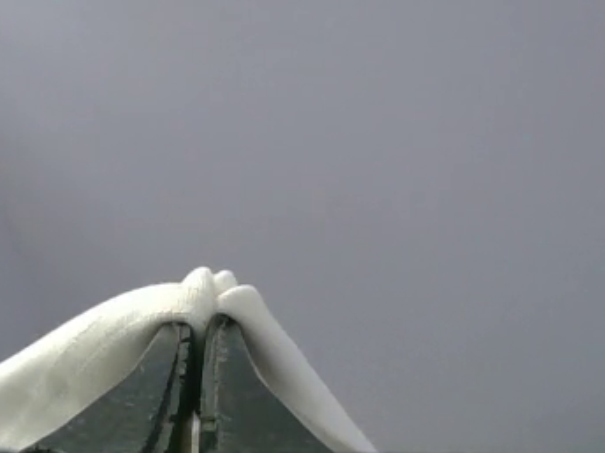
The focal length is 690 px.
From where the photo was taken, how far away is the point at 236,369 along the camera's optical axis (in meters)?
0.105

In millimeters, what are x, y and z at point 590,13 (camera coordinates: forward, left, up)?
(642, -252, 188)

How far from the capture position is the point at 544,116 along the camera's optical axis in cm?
69.7

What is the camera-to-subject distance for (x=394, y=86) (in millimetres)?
740

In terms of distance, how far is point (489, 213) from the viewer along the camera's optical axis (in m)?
0.763

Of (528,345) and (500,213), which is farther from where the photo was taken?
(528,345)

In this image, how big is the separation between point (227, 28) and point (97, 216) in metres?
0.371

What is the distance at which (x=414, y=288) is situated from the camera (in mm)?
843

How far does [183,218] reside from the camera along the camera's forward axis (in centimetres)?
93.5

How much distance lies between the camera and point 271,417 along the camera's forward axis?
3.46 inches

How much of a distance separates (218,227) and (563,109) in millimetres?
440

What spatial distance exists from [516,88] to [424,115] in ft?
0.305

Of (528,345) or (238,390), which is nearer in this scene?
(238,390)

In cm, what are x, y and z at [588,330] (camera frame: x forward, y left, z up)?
(78.0, -30.7, -11.4)

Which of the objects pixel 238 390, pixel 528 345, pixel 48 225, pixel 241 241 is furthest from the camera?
pixel 48 225

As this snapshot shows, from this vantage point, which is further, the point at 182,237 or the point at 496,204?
the point at 182,237

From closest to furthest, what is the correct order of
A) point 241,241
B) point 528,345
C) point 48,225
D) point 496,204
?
point 496,204 < point 528,345 < point 241,241 < point 48,225

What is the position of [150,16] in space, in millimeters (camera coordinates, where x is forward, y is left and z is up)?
(812, 181, 250)

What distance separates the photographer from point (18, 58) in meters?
0.922

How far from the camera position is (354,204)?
82.1cm

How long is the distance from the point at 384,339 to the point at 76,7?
22.53 inches

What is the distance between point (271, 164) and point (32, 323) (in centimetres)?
55.9

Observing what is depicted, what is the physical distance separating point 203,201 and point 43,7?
0.324 metres
